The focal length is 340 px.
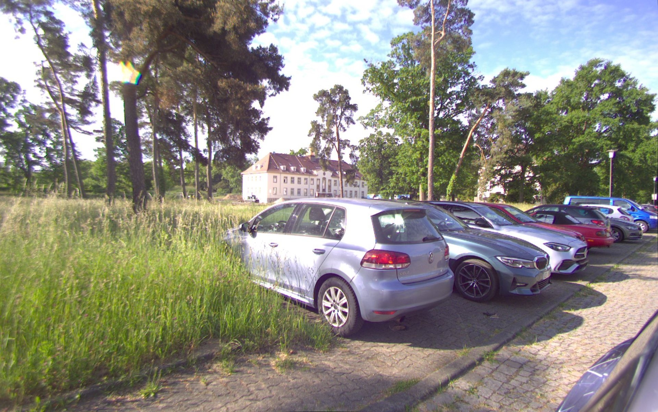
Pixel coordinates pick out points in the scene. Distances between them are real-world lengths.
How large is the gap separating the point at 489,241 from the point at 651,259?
777cm

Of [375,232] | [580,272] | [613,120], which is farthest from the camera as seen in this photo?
[613,120]

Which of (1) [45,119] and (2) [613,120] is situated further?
(2) [613,120]

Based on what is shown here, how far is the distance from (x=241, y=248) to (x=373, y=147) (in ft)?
248

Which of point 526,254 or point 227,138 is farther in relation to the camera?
point 227,138

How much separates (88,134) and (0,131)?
188 feet

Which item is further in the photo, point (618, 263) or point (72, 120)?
point (72, 120)

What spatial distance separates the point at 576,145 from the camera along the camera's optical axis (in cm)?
6059

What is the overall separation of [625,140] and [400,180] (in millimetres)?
41026

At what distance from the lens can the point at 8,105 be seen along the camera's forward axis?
7384cm

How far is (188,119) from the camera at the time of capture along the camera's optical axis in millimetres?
11842

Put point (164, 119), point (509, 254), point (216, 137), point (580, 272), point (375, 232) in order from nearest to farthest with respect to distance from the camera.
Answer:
point (375, 232) < point (509, 254) < point (580, 272) < point (164, 119) < point (216, 137)

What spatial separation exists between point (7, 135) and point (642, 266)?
357 feet

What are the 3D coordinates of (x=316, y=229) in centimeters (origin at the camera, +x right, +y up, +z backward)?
(-10, -33, -435)

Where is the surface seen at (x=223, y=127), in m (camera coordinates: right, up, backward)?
(-3.59, 2.54, -12.07)

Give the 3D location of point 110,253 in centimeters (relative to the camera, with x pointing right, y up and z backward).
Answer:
(-235, -55, -372)

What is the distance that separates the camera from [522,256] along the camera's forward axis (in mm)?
5019

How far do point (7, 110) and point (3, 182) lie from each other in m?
16.7

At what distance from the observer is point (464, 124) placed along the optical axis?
5694 centimetres

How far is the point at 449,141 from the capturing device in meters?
57.7

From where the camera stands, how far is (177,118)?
1130 centimetres

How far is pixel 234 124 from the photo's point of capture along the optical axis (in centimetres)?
994

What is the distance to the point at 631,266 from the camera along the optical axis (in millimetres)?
8485
